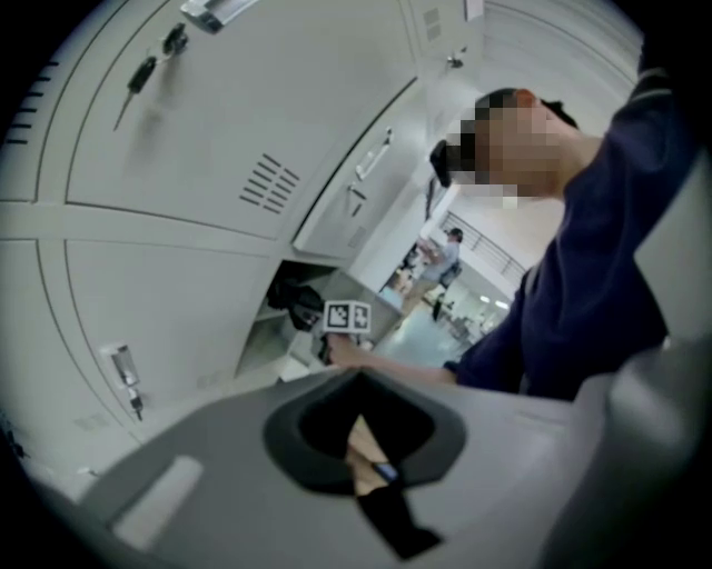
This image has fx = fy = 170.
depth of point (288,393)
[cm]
6.6
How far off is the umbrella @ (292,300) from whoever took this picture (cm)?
39.8
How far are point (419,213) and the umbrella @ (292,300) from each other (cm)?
56.1
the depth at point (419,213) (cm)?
61.5
